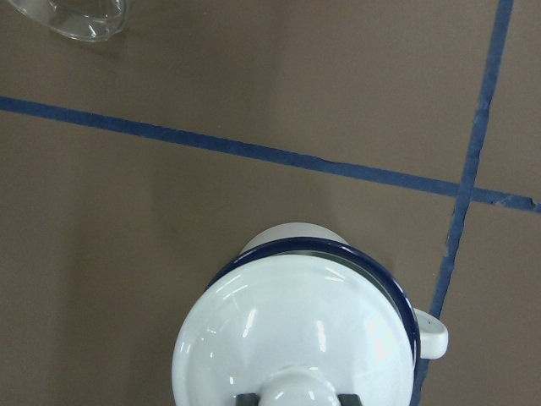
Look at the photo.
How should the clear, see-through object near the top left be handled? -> Grip it gently and avoid knocking it, as it could be fragile.
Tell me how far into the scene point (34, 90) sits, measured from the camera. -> Looking through the camera, point (34, 90) is about 277 mm away.
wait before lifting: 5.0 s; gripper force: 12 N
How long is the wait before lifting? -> The wait before lifting is 5.0 s.
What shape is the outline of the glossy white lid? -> Round, like a circle
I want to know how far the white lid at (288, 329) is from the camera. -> The depth at the white lid at (288, 329) is 150 mm.
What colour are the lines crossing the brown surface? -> Blue
